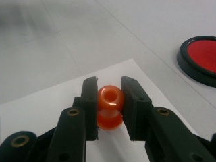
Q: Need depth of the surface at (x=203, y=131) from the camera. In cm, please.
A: around 12.5 centimeters
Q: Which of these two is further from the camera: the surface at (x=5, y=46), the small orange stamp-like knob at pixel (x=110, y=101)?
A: the surface at (x=5, y=46)
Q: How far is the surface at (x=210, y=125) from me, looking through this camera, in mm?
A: around 128 millimeters
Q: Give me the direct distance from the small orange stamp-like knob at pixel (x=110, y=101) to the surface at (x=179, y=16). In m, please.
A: around 0.222 meters
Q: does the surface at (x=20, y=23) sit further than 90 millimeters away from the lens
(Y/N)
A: Y
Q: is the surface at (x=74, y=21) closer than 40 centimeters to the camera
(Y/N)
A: Y
